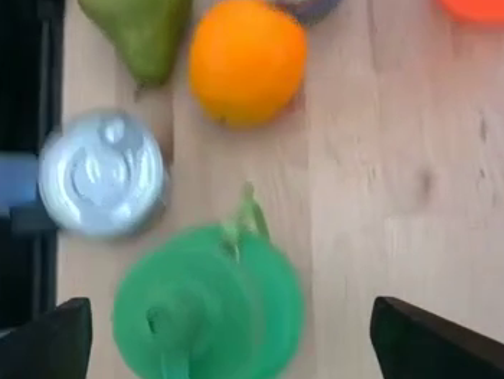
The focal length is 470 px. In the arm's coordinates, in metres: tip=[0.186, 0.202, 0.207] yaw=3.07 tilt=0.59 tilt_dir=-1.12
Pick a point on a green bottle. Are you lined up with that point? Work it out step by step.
Green bottle: at (209, 299)
Going straight down, the gripper lands at: (251, 314)
Offset right in the image: about -0.011 m
Offset up in the image: about 0.004 m
Image right, in the arm's axes = (cos(yaw), sin(yaw)) = (cos(3.07), sin(3.07)) = (-0.997, 0.072)
Image up, in the arm's axes = (-sin(yaw), cos(yaw)) = (-0.072, -0.997)
Move = offset right * image right + offset up * image up = -0.011 * (-0.997, 0.072) + 0.004 * (-0.072, -0.997) = (0.011, -0.005) m
New position = tip + move = (0.186, 0.202) + (0.011, -0.005) = (0.197, 0.197) m
Distance to move = sqrt(0.011^2 + (-0.005)^2) = 0.012 m
Lined up (within 0.02 m)? 0.012 < 0.02, so yes
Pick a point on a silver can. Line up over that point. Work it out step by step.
Silver can: at (104, 179)
Going straight down, the gripper lands at: (251, 314)
Offset right in the image: about -0.118 m
Offset up in the image: about 0.084 m
Image right, in the arm's axes = (cos(yaw), sin(yaw)) = (cos(3.07), sin(3.07)) = (-0.997, 0.072)
Image up, in the arm's axes = (-sin(yaw), cos(yaw)) = (-0.072, -0.997)
Move = offset right * image right + offset up * image up = -0.118 * (-0.997, 0.072) + 0.084 * (-0.072, -0.997) = (0.112, -0.092) m
New position = tip + move = (0.186, 0.202) + (0.112, -0.092) = (0.298, 0.110) m
Distance to move = sqrt(0.112^2 + (-0.092)^2) = 0.145 m
Already lined up (within 0.02 m)? 0.145 >= 0.02, so no
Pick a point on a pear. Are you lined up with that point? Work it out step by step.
Pear: at (136, 5)
Going straight down, the gripper lands at: (251, 314)
Offset right in the image: about -0.091 m
Offset up in the image: about 0.192 m
Image right, in the arm's axes = (cos(yaw), sin(yaw)) = (cos(3.07), sin(3.07)) = (-0.997, 0.072)
Image up, in the arm's axes = (-sin(yaw), cos(yaw)) = (-0.072, -0.997)
Move = offset right * image right + offset up * image up = -0.091 * (-0.997, 0.072) + 0.192 * (-0.072, -0.997) = (0.077, -0.198) m
New position = tip + move = (0.186, 0.202) + (0.077, -0.198) = (0.263, 0.004) m
Distance to move = sqrt(0.077^2 + (-0.198)^2) = 0.212 m
Lined up (within 0.02 m)? 0.212 >= 0.02, so no
